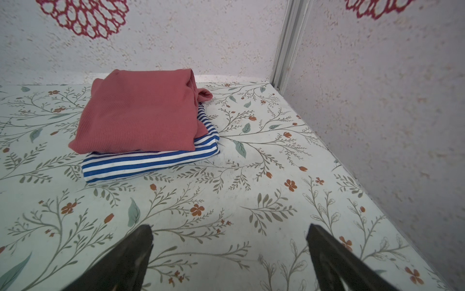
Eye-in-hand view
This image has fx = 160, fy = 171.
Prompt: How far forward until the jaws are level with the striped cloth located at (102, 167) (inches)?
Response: approximately 4 in

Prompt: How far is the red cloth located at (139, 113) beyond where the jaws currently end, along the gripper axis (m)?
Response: approximately 0.15 m

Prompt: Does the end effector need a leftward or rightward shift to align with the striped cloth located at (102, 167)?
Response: left

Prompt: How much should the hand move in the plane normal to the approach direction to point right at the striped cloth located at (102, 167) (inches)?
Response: 6 in left, 1 in down

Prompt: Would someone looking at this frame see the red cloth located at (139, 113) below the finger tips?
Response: no

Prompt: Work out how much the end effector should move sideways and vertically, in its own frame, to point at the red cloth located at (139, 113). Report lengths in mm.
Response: 121 mm left, 20 mm up

